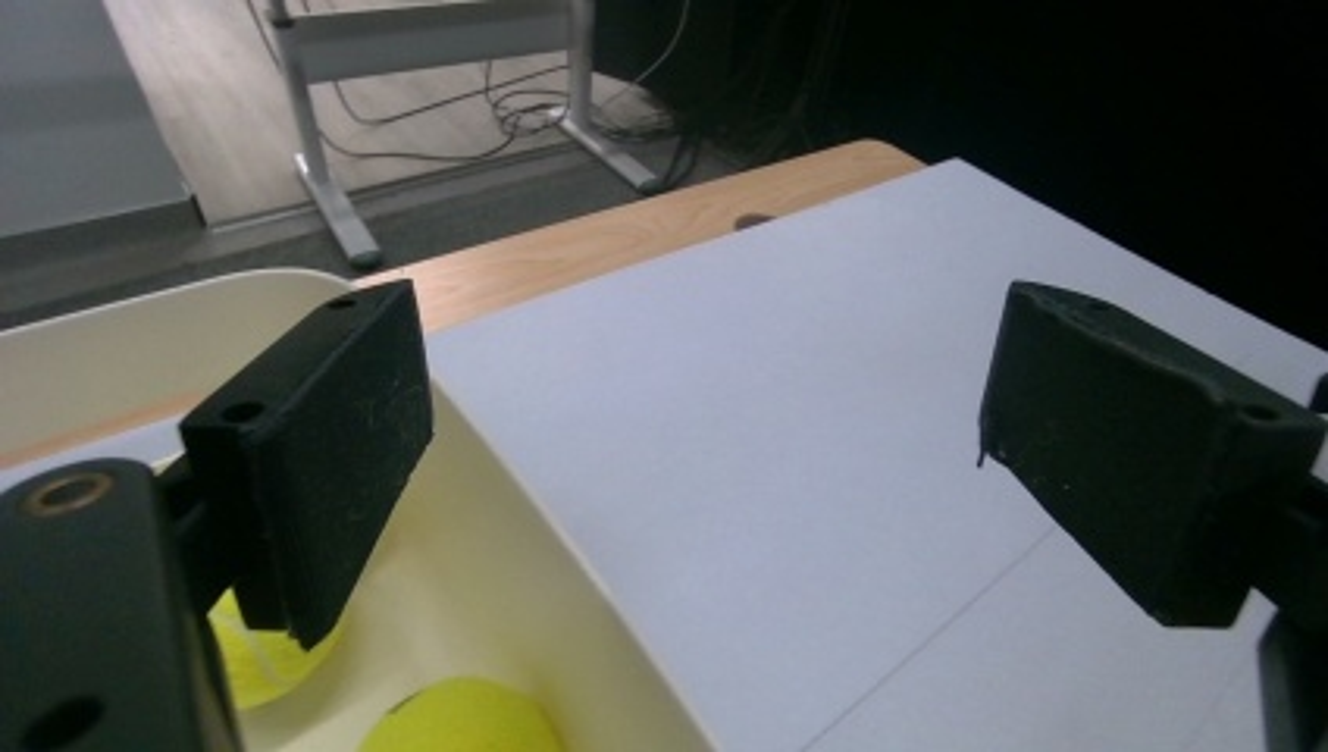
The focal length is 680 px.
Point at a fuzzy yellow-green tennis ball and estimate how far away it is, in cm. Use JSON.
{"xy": [461, 715], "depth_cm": 20.4}
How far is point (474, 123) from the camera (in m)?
2.066
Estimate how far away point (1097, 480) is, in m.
0.079
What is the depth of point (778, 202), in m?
0.619
